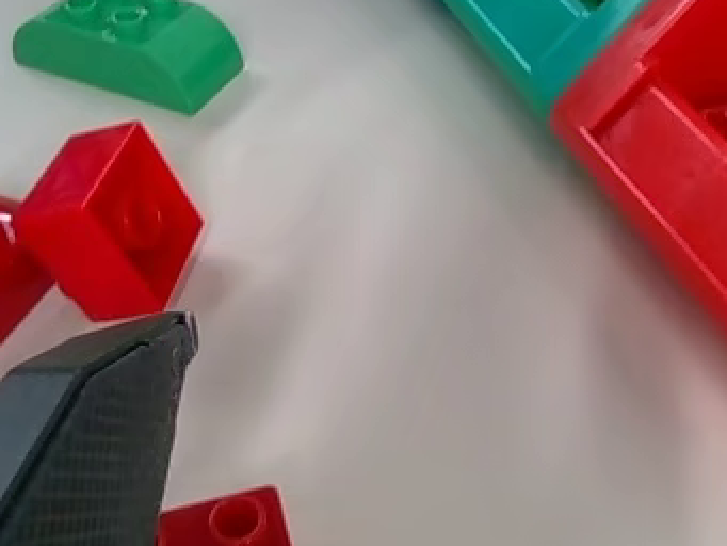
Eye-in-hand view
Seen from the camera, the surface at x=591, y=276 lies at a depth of 20.4 cm.
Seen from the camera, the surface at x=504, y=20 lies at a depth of 23.9 cm.
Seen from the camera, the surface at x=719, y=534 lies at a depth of 15.5 cm.
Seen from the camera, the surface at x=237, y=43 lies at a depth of 26.6 cm.
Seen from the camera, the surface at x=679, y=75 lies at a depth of 20.4 cm.
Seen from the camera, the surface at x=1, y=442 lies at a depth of 6.9 cm.
